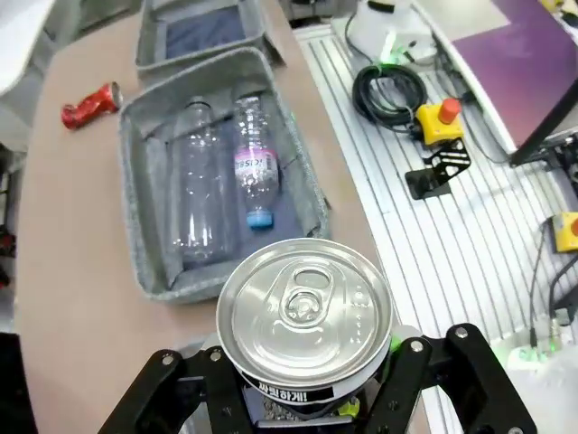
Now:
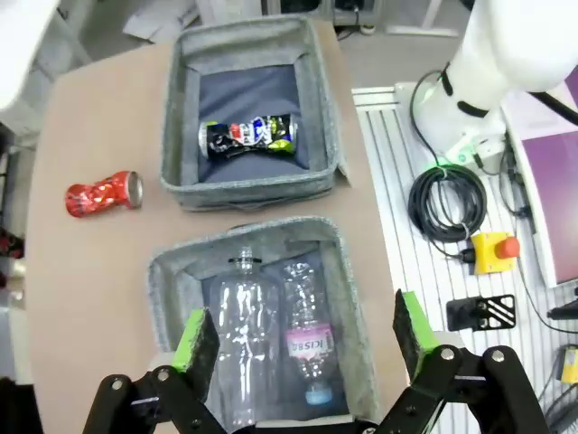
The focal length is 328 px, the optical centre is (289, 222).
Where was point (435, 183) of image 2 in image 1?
[374, 80]
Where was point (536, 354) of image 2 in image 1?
[520, 224]
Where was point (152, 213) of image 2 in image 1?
hidden
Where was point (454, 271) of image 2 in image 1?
[407, 148]
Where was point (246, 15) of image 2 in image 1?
hidden
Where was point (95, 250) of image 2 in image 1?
[82, 150]
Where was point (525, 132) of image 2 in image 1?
[452, 34]
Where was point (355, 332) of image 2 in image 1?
[293, 146]
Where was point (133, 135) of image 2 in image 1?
[116, 70]
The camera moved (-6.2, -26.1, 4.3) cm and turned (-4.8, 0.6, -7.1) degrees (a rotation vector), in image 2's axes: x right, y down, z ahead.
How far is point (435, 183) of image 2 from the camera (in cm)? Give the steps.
Match in image 1: (374, 80)
Lens distortion: too large to triangulate
Estimated depth: about 58.4 cm
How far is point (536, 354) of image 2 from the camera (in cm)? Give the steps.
Match in image 1: (520, 224)
Lens distortion: too large to triangulate
Estimated depth: about 50.5 cm
